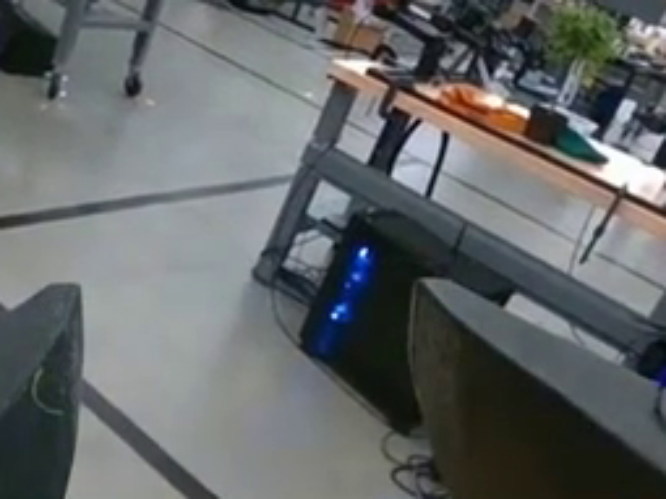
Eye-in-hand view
depth of the point at (233, 437)
[feet] A rough figure will do. Don't use digits.

Seven feet.

depth of the point at (380, 87)
[feet] A rough figure will do. Don't use digits.

Eight feet.

depth of the point at (155, 495)
[feet] A rough figure will do. Don't use digits.

Six feet.

depth of the point at (568, 165)
[feet] A rough figure will do. Don't use digits.

Eight feet.

